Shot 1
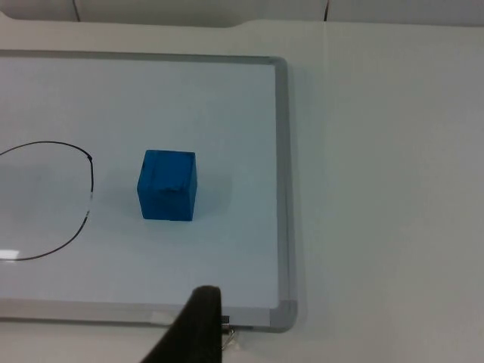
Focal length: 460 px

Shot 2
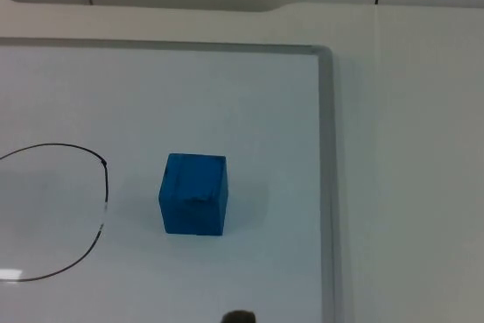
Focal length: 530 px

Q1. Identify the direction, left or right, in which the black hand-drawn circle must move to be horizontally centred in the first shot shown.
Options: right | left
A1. right

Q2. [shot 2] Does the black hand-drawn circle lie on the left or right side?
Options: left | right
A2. left

